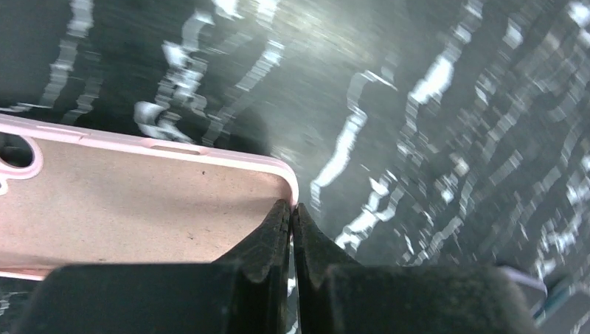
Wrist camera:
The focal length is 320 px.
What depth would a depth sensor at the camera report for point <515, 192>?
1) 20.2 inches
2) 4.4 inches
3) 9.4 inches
3

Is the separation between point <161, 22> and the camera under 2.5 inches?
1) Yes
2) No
2

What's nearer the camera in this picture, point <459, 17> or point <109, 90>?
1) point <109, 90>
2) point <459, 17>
1

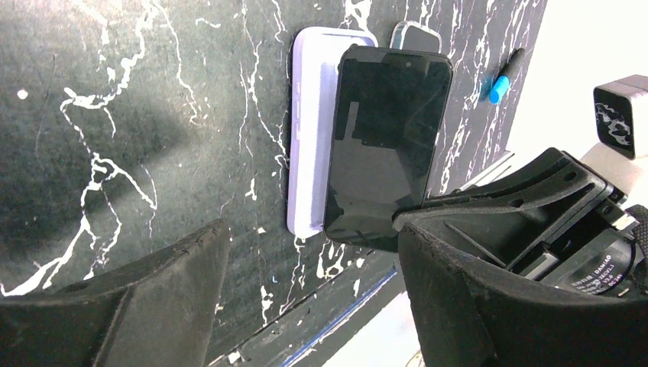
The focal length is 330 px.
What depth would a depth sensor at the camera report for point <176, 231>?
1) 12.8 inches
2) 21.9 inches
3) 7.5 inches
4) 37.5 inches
3

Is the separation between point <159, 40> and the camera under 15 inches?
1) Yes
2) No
1

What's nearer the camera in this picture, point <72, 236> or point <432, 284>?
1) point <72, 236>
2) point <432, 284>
2

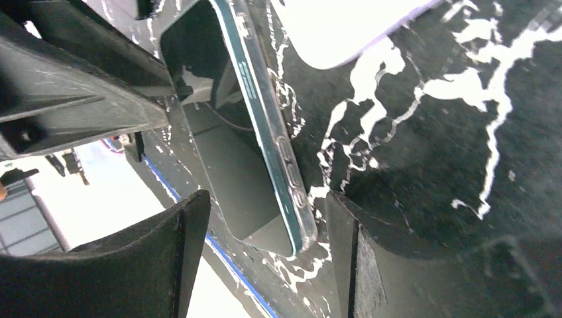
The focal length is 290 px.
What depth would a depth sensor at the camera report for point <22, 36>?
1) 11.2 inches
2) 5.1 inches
2

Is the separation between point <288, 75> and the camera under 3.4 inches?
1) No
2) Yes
1

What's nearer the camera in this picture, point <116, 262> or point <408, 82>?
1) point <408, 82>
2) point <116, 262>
2

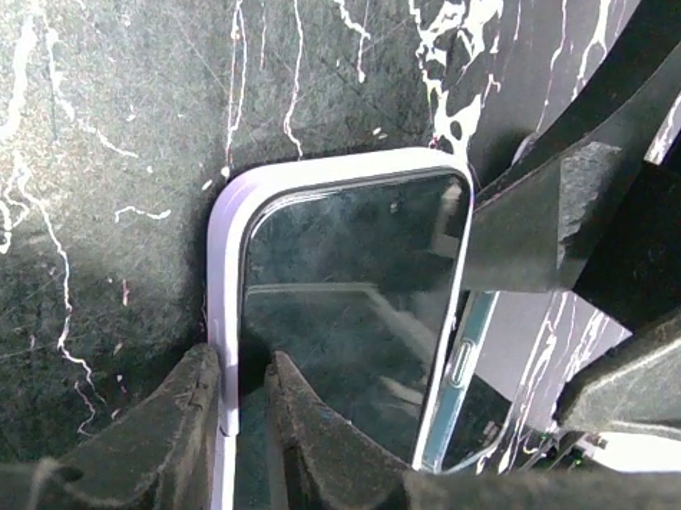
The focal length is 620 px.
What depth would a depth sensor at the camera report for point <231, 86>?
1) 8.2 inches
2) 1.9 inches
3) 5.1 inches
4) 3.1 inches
3

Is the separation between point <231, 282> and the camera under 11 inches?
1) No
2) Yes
2

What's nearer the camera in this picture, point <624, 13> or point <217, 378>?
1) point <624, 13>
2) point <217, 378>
2

